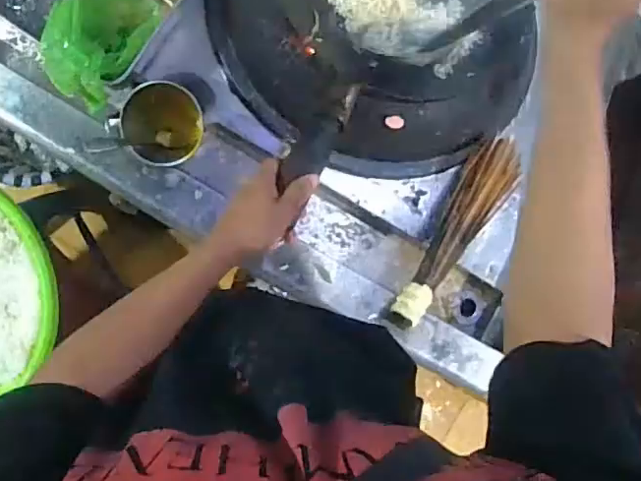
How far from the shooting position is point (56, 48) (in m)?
0.60

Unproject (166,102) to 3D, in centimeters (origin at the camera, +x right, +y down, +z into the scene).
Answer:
(-19.2, -17.1, 72.9)

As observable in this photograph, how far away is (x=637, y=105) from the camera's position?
1081 mm

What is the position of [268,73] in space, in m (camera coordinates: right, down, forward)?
(-0.061, -0.198, 0.703)

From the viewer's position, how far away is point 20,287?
766 mm

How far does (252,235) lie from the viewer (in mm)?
552

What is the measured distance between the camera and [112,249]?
53.57 inches

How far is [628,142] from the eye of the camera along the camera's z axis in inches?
42.81

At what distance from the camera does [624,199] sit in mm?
1101

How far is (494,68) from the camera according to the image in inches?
29.93

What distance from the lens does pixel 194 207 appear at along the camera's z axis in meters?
0.70

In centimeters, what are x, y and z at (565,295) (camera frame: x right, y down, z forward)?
(16.5, 4.0, 38.7)
